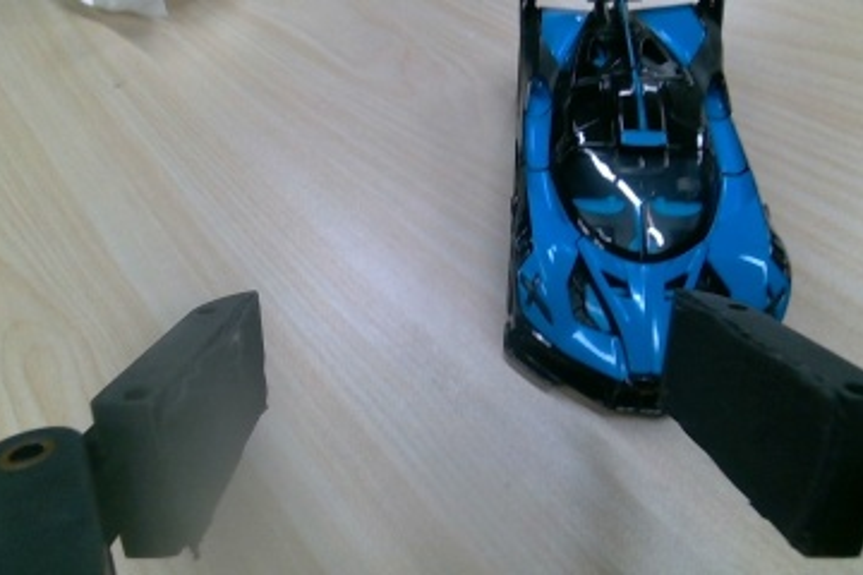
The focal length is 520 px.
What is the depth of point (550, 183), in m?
0.147
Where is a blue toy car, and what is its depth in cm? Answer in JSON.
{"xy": [641, 224], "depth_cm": 13.6}
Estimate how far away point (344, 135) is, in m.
0.202
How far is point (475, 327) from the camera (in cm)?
15.2
